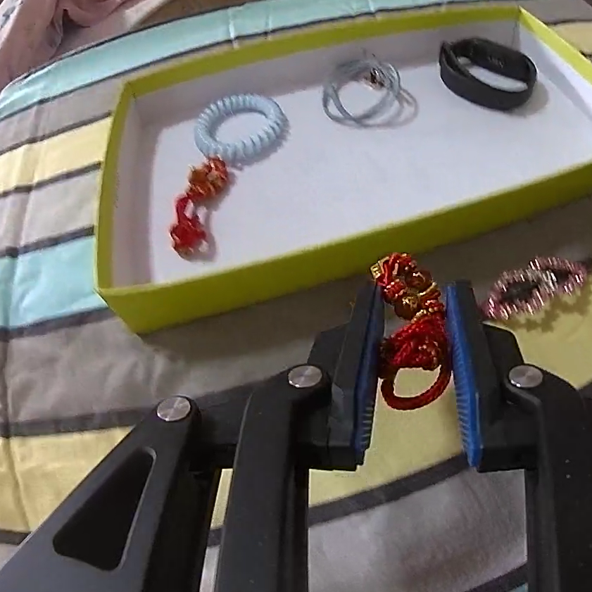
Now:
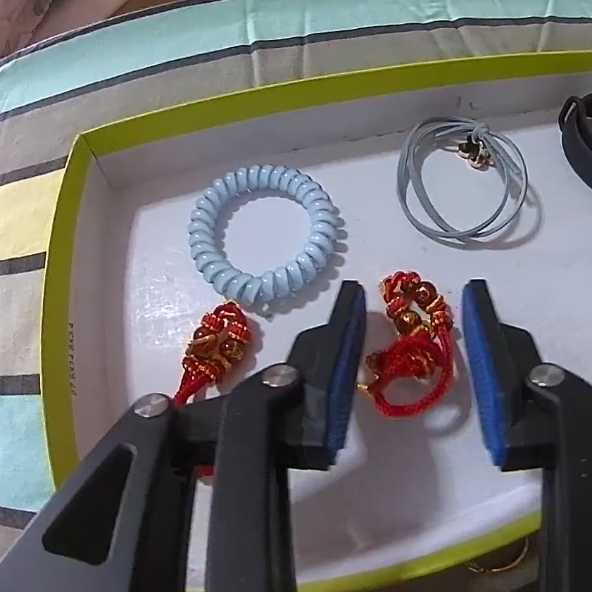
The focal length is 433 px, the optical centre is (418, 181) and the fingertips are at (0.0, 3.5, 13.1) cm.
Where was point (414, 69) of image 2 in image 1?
[334, 31]
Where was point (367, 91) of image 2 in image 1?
[302, 48]
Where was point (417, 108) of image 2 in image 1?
[337, 58]
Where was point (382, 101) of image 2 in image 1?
[315, 54]
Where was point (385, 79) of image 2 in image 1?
[313, 40]
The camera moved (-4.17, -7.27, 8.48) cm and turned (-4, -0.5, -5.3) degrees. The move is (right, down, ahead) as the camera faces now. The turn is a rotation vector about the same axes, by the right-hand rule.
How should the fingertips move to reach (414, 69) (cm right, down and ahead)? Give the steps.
Same point in image 1: (334, 31)
Lens distortion: too large to triangulate
Depth by eye ≈ 16.6 cm
Right of the camera = (x − centre x) × depth / focal length = (414 − 418) × 16.6 / 433 = -0.2 cm
Down from the camera = (y − centre y) × depth / focal length = (69 − 181) × 16.6 / 433 = -4.3 cm
Offset = (right, down, depth) − fingertips = (-0.2, -4.3, 16.6) − (0.0, 3.5, 13.1) = (-0.2, -7.8, 3.5) cm
Is that point where the fingertips would close? no
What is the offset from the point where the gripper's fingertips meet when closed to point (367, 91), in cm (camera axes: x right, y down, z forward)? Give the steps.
Same point in image 1: (302, 48)
Lens distortion: too large to triangulate
Depth by eye ≈ 16.4 cm
Right of the camera = (x − centre x) × depth / focal length = (367 − 418) × 16.4 / 433 = -1.9 cm
Down from the camera = (y − centre y) × depth / focal length = (91 − 181) × 16.4 / 433 = -3.4 cm
Offset = (right, down, depth) − fingertips = (-1.9, -3.4, 16.4) − (0.0, 3.5, 13.1) = (-1.9, -6.9, 3.3) cm
Is that point where the fingertips would close? no
